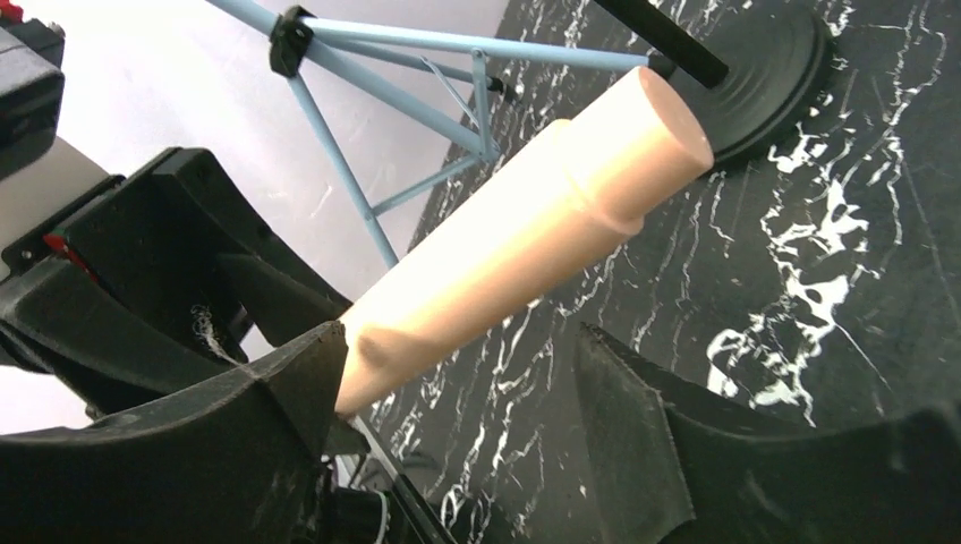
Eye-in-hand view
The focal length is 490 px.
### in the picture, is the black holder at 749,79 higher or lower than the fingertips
Higher.

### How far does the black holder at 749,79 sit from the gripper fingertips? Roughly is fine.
0.25 m.

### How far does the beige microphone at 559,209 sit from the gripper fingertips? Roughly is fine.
0.05 m.

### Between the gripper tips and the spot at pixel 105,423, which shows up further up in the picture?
The gripper tips.

